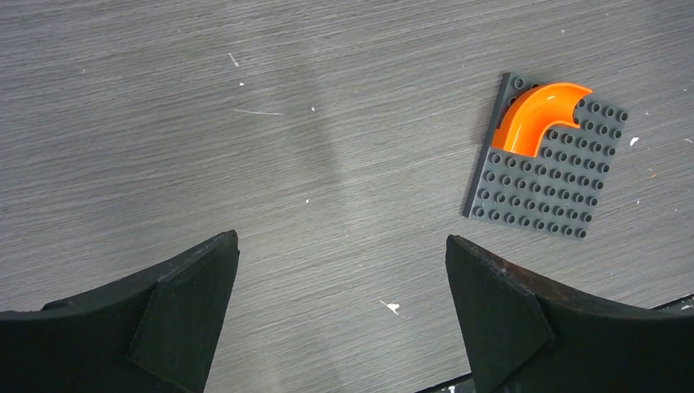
Question: How far off is the spot at pixel (x=157, y=362) from whoever took this picture, in millimetres? No need to be exact. Leave out the unit.
Answer: 86

Question: Estimate the distance from the camera to the spot at pixel (x=661, y=173). [millimetres] No need to be exact. Leave out the unit.
Answer: 351

Question: Tell me which of the spot at pixel (x=214, y=313) and the spot at pixel (x=538, y=97) is more distant from the lens.
Answer: spot at pixel (x=538, y=97)

Question: The spot at pixel (x=679, y=111) farther than the spot at pixel (x=341, y=26) by, in millimetres? No need to be exact. Leave out the unit.
Answer: 72

